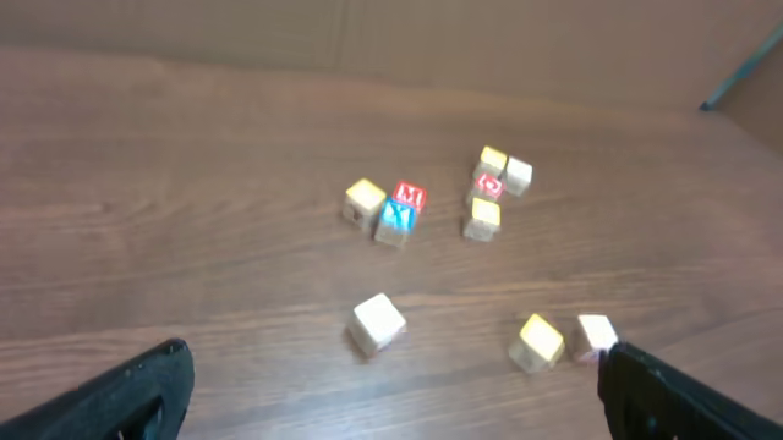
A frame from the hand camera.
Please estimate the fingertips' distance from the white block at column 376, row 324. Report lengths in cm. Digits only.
20.7
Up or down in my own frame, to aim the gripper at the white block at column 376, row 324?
down
